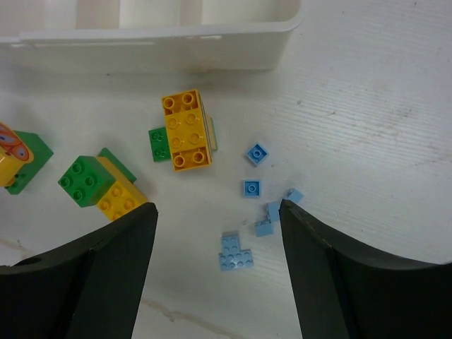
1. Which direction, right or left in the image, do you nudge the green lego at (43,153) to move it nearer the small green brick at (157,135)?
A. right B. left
A. right
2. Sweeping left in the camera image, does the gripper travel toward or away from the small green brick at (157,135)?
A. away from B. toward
B. toward
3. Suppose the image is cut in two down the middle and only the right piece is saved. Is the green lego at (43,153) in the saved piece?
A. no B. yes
A. no
